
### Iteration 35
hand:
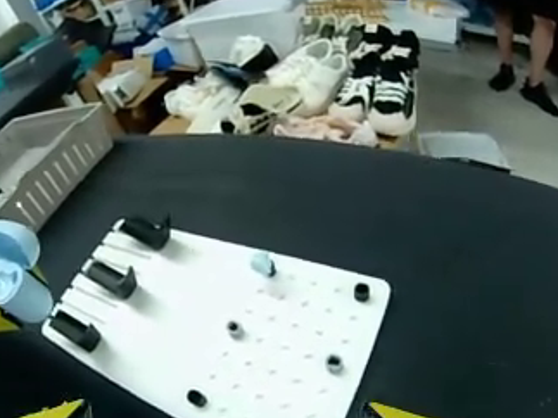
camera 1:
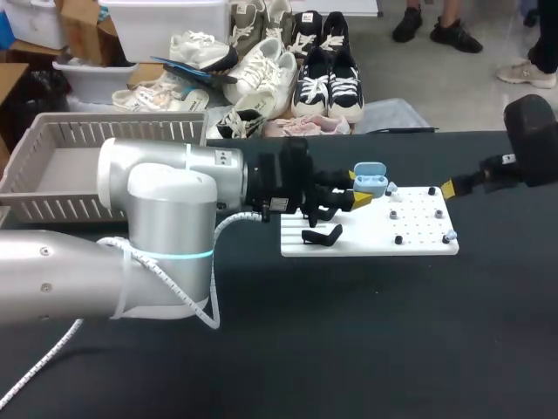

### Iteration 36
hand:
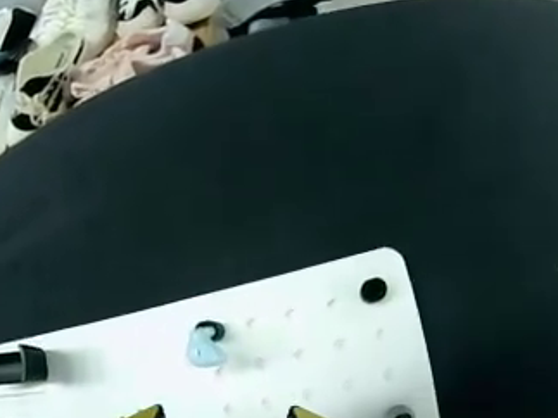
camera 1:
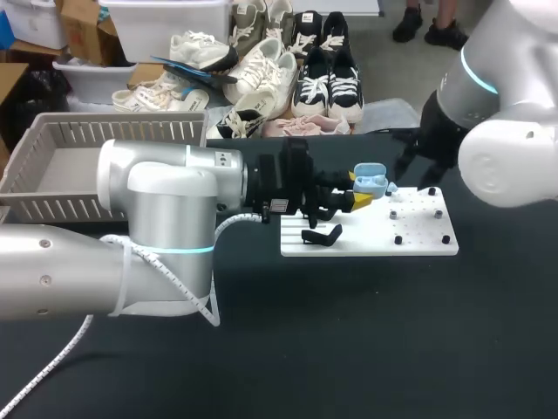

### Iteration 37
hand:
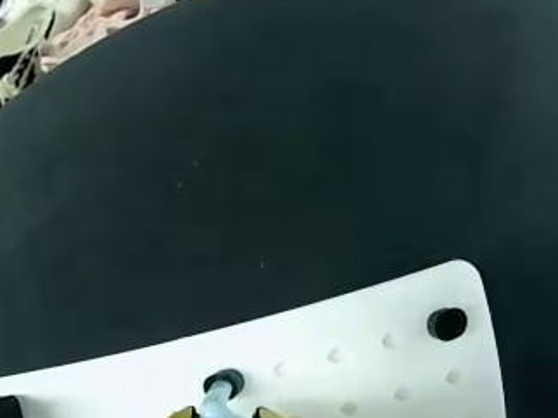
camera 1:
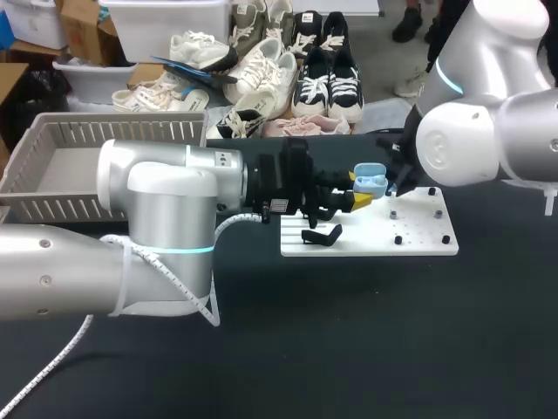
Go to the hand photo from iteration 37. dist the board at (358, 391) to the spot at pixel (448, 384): 3 cm.
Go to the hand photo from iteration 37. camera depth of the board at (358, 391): 11 cm.
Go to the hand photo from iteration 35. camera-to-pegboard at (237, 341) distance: 26 cm.
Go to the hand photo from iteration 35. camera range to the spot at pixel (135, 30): 307 cm.
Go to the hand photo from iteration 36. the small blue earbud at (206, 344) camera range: 14 cm.
